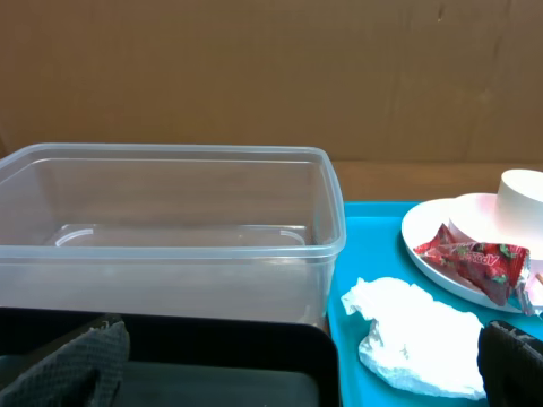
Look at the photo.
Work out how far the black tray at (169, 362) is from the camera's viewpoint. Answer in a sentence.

Its depth is about 28.0 centimeters.

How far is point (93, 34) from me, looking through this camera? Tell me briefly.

About 54.2 centimeters.

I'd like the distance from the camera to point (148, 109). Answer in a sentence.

It's about 59.2 centimeters away.

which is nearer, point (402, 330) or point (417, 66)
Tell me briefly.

Point (402, 330).

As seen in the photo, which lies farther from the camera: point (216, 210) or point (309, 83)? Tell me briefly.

Point (309, 83), I'd say.

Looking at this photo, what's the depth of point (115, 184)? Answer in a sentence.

That's 41.3 centimeters.

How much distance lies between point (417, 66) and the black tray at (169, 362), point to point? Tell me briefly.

Straight line: 50.5 centimeters.

